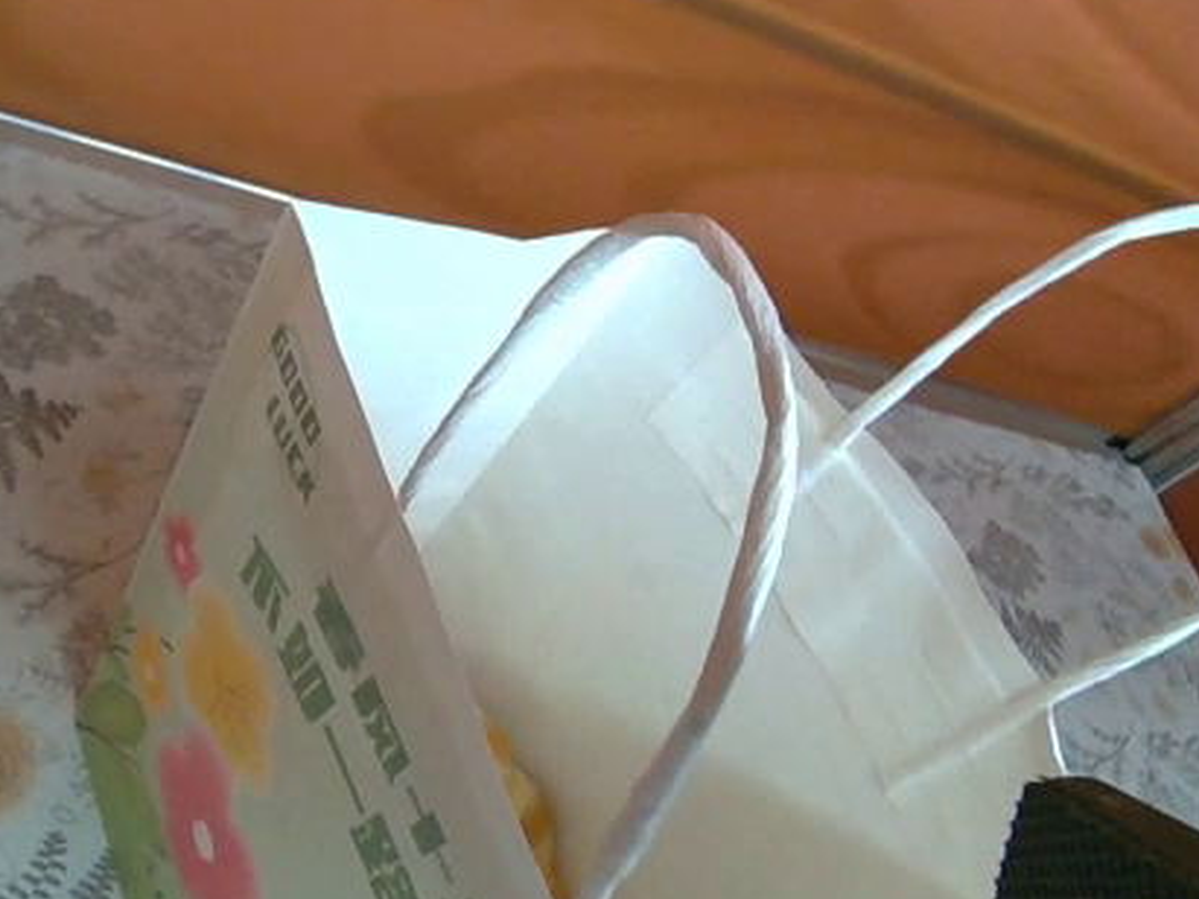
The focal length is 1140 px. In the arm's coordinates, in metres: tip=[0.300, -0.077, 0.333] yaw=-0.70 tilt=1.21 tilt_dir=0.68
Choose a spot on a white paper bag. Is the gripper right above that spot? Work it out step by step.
White paper bag: pixel (792, 623)
Spot straight below the gripper: below the image
Gap right in the image ~ 0.139 m
Gap up in the image ~ 0.111 m
Image right, in the arm's axes = (cos(yaw), sin(yaw)) = (cos(-0.70), sin(-0.70)) = (0.765, -0.644)
Image up, in the arm's axes = (-sin(yaw), cos(yaw)) = (0.644, 0.765)
Move = gap right * image right + gap up * image up = 0.139 * (0.765, -0.644) + 0.111 * (0.644, 0.765) = (0.178, -0.005) m
Target = tip + move = (0.300, -0.077) + (0.178, -0.005) = (0.478, -0.082) m
Length of the move = sqrt(0.178**2 + (-0.005)**2) = 0.178 m
Lined up (within 0.02 m)? 0.178 >= 0.02, so no
